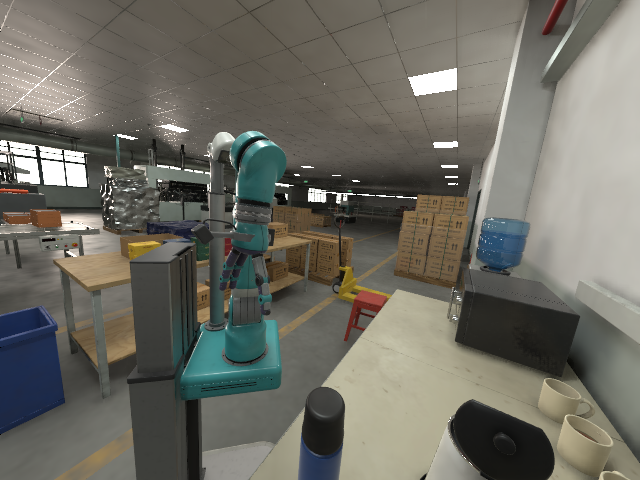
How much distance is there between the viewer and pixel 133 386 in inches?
22.32

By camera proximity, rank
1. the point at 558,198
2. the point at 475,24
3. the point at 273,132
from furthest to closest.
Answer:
the point at 273,132, the point at 475,24, the point at 558,198

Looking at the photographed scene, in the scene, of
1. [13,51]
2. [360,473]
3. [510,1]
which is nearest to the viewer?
[360,473]

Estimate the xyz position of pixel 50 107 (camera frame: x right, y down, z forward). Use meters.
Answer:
(-6.984, -3.434, 5.825)

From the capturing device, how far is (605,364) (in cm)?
79.2

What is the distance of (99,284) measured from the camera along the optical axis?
4.460ft

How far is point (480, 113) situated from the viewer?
4147 millimetres

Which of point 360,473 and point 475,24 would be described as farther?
point 475,24

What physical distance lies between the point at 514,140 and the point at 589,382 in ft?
6.54

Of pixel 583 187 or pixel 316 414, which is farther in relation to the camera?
pixel 583 187

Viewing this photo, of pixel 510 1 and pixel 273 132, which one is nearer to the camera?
pixel 510 1

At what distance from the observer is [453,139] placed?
5.79 metres

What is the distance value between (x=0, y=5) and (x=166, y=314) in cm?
452.7

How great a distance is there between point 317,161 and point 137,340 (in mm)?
11012

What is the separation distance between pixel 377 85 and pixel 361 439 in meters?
4.15

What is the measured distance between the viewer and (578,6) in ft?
5.56

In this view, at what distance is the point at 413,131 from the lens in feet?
17.79

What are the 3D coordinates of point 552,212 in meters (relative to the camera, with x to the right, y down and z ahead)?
(1.523, -0.180, 1.472)

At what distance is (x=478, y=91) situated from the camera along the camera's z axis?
339.7 cm

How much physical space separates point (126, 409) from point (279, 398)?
3.147 feet

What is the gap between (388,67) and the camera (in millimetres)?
2983

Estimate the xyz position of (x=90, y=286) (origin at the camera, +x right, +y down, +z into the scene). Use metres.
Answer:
(-1.354, 0.274, 1.326)

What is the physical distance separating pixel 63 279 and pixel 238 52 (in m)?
3.13
